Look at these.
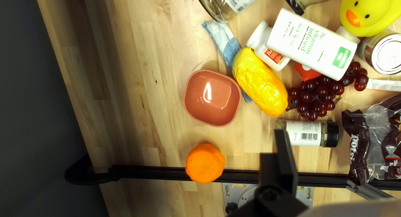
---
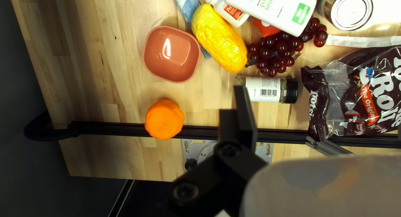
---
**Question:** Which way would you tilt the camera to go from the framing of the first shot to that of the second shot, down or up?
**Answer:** Down

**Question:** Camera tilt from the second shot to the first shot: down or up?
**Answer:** Up

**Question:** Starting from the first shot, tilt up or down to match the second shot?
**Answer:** Down

